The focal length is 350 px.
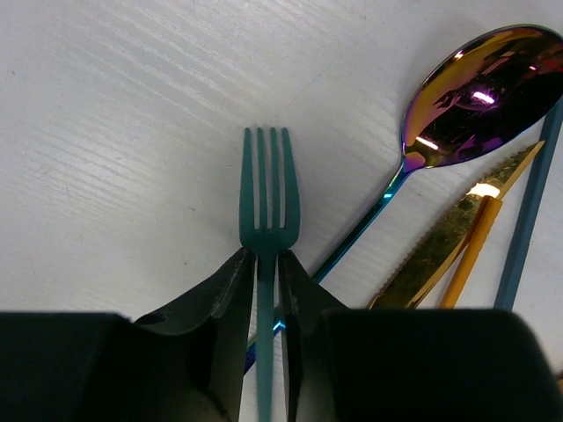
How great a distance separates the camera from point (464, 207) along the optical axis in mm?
139

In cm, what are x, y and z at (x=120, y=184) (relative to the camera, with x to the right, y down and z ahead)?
(-6.3, -1.3, 13.6)

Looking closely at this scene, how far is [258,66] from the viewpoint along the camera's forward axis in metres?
0.121

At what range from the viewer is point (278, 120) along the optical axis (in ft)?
0.419

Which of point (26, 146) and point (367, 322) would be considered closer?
point (367, 322)

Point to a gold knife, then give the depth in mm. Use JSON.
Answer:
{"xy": [444, 242], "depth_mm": 145}

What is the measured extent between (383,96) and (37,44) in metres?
0.123

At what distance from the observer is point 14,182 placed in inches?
5.33

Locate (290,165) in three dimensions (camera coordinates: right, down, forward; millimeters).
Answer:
(5, -20, 134)

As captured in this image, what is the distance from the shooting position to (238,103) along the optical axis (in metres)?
0.125

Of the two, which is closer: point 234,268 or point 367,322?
point 367,322

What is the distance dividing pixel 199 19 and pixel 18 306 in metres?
0.150

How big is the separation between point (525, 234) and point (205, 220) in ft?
0.448

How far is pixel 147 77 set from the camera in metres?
0.121

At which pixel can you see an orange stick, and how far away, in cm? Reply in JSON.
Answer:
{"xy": [475, 247], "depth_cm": 14.3}

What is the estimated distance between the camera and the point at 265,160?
133 millimetres

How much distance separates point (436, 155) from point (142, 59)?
0.357 feet

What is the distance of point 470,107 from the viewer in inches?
4.24

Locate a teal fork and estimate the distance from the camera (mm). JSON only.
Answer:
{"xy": [270, 188], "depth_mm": 137}

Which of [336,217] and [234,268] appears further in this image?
[336,217]

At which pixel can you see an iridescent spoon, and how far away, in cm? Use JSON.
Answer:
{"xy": [479, 98], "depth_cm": 10.5}
